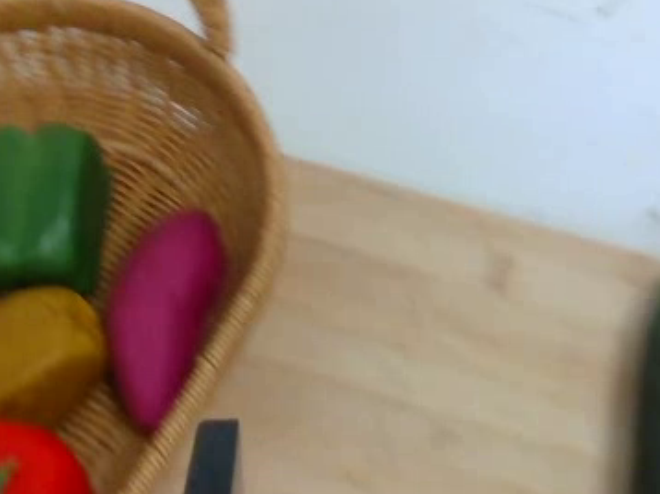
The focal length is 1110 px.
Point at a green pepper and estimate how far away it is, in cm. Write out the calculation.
Location: (37, 185)
Endpoints: (34, 285), (38, 130)
Apparent span = sqrt((38 - 34)^2 + (285 - 130)^2) = 155 px
Physical span ≈ 7.8 cm
Distance = focal length * physical span / apparent span = 1110 * 7.8 / 155 = 55.9 cm
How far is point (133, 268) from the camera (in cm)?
54.2
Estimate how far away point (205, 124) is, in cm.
59.7
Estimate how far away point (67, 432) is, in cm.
54.6
